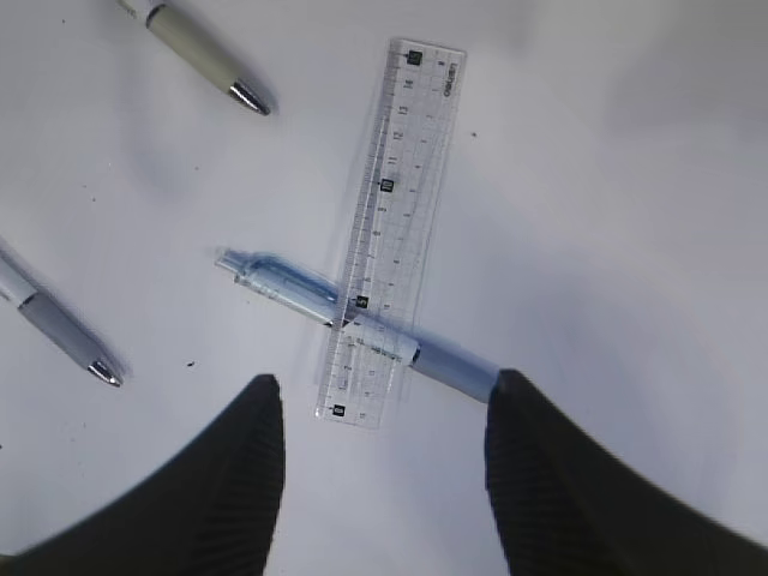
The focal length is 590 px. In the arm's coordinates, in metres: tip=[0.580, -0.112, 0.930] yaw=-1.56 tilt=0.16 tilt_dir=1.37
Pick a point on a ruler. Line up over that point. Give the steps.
Ruler: at (417, 108)
Spot straight below the gripper: (423, 204)
Offset right in the image: about -0.004 m
Offset up in the image: about 0.038 m
Image right, in the arm's axes = (cos(yaw), sin(yaw)) = (cos(-1.56), sin(-1.56)) = (0.011, -1.000)
Image up, in the arm's axes = (-sin(yaw), cos(yaw)) = (1.000, 0.011)
Move = offset right * image right + offset up * image up = -0.004 * (0.011, -1.000) + 0.038 * (1.000, 0.011) = (0.038, 0.004) m
Goal = tip + move = (0.580, -0.112) + (0.038, 0.004) = (0.618, -0.108) m
Length of the move = sqrt(0.038^2 + 0.004^2) = 0.038 m
Lined up to begin with (within 0.02 m)? 0.038 >= 0.02, so no
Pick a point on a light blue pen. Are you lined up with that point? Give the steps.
Light blue pen: at (303, 291)
Spot straight below the gripper: (423, 204)
Offset right in the image: about -0.049 m
Offset up in the image: about -0.037 m
Image right, in the arm's axes = (cos(yaw), sin(yaw)) = (cos(-1.56), sin(-1.56)) = (0.011, -1.000)
Image up, in the arm's axes = (-sin(yaw), cos(yaw)) = (1.000, 0.011)
Move = offset right * image right + offset up * image up = -0.049 * (0.011, -1.000) + (-0.037) * (1.000, 0.011) = (-0.038, 0.049) m
Goal = tip + move = (0.580, -0.112) + (-0.038, 0.049) = (0.542, -0.063) m
Length of the move = sqrt((-0.038)^2 + 0.049^2) = 0.062 m
Lined up (within 0.02 m)? 0.062 >= 0.02, so no
